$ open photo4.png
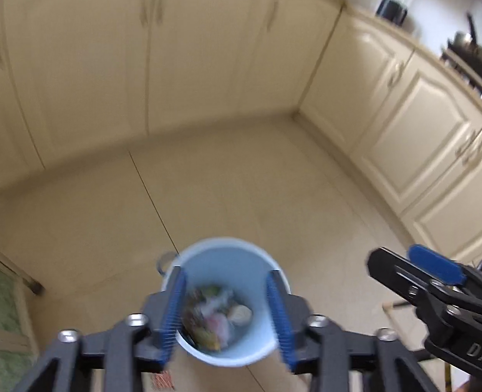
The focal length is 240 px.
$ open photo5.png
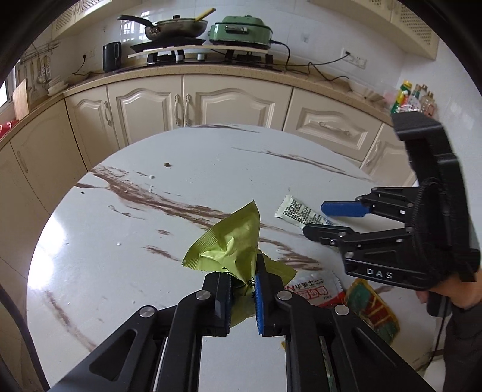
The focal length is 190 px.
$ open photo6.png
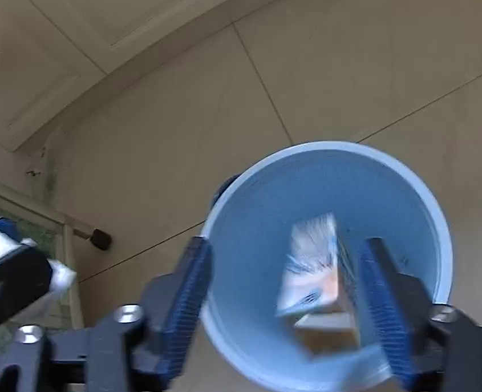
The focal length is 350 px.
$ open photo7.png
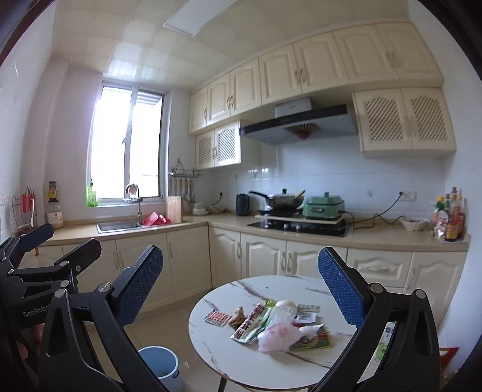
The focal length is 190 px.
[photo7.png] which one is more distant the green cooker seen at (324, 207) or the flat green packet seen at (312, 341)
green cooker
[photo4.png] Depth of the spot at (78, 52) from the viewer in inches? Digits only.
20.5
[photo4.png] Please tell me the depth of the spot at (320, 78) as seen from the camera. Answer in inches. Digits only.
48.6
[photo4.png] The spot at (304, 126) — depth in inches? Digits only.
58.9
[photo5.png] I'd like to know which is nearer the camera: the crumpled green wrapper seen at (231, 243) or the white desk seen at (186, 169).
crumpled green wrapper
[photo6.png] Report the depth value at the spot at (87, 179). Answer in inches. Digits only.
33.7
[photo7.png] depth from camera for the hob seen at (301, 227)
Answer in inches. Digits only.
50.0
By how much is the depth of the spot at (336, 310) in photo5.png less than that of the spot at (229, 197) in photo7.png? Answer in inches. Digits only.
90.4
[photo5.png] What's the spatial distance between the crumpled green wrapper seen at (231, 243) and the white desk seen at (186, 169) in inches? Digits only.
8.0
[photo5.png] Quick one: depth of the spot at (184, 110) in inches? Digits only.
29.0
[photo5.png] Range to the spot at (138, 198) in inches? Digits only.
9.2
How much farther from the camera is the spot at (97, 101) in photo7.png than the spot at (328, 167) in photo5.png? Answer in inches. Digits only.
45.0
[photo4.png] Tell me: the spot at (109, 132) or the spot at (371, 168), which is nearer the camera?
spot at (109, 132)
